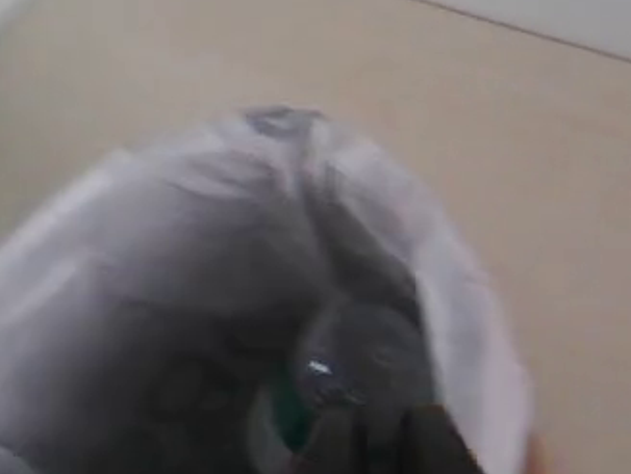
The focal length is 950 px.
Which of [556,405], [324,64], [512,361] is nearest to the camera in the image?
[512,361]

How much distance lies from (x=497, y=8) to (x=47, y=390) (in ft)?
1.285

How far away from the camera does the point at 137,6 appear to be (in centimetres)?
83.6

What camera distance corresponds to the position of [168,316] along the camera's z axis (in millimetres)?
462

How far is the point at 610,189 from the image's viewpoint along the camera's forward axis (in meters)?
0.561

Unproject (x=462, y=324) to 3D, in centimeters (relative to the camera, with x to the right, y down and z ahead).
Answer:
(4.6, 2.7, 29.1)

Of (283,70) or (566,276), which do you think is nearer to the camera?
(566,276)

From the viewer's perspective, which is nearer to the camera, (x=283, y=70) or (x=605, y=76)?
(x=605, y=76)

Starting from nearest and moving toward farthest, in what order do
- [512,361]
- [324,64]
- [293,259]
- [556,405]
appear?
[512,361], [293,259], [556,405], [324,64]

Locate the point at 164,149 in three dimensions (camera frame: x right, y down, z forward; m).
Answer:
(-0.060, -0.035, 0.380)

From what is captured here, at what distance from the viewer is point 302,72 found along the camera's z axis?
0.715 m

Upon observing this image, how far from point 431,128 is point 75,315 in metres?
0.300

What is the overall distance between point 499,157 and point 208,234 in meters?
0.251

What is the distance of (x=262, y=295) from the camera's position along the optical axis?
45.9cm

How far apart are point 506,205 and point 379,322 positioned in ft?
0.788

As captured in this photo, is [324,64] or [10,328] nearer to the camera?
[10,328]

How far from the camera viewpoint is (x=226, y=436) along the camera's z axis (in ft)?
1.681

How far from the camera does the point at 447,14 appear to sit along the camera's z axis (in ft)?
2.247

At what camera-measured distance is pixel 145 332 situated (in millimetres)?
462

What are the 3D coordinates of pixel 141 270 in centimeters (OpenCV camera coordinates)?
(-7.8, 1.5, 43.3)

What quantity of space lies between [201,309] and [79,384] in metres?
0.064

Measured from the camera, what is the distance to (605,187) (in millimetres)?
563
